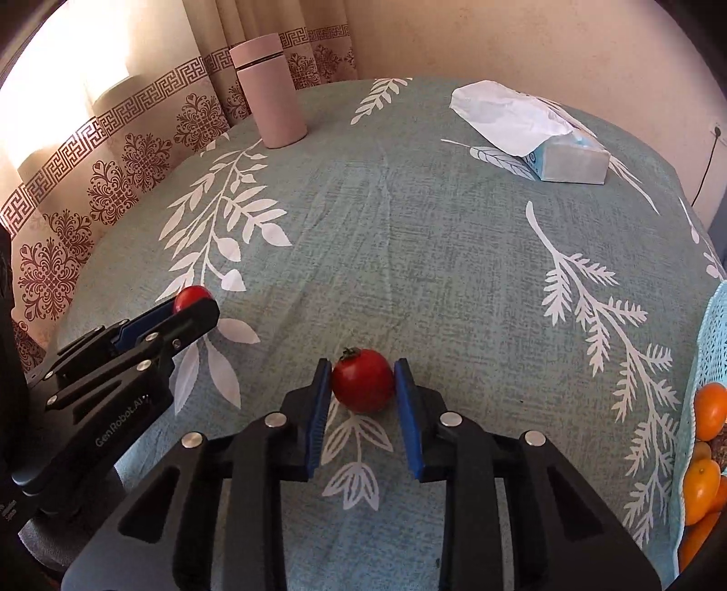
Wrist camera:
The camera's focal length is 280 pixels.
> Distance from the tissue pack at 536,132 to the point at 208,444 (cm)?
29.4cm
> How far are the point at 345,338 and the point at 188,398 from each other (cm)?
11.0cm
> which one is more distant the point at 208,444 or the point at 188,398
The point at 188,398
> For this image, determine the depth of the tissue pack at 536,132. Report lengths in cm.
17.5cm
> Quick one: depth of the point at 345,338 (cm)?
15.6cm
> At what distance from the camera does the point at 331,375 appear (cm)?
11.8cm
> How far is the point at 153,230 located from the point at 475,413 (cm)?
36.1cm
